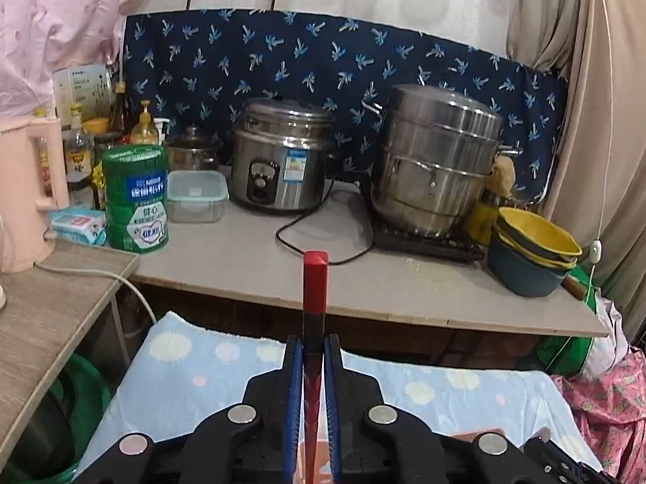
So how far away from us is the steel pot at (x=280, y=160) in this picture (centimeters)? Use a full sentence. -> The camera is separated from the steel pot at (x=280, y=160) by 77.2 centimeters.
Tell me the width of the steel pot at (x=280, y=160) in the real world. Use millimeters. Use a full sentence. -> To fit around the steel pot at (x=280, y=160), the fingers should spread 226 millimeters.
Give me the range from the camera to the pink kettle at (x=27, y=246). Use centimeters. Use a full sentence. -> The pink kettle at (x=27, y=246) appears at a camera distance of 45.2 centimeters.
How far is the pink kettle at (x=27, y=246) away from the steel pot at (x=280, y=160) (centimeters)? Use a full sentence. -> The 3D distance between the pink kettle at (x=27, y=246) and the steel pot at (x=280, y=160) comes to 55.2 centimeters.
